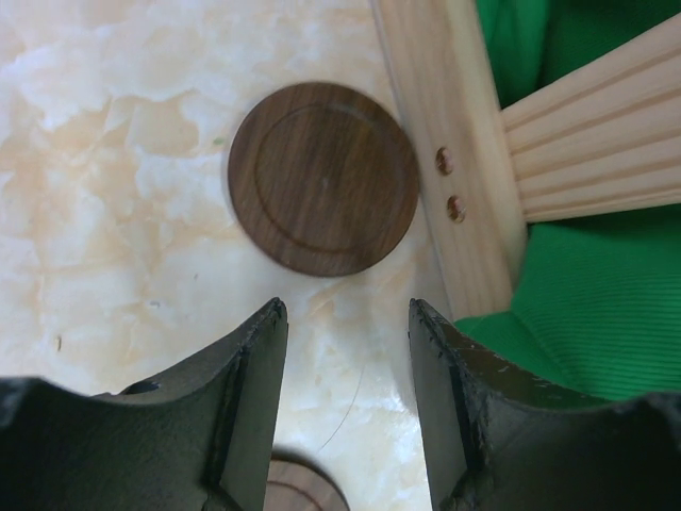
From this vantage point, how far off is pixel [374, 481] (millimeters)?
198mm
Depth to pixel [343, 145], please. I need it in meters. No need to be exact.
0.19m
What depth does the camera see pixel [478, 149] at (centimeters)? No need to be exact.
16cm
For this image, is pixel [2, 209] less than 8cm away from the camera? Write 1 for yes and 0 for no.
0
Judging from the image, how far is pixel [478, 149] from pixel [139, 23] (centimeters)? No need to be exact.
15cm
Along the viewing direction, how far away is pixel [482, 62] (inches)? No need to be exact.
6in
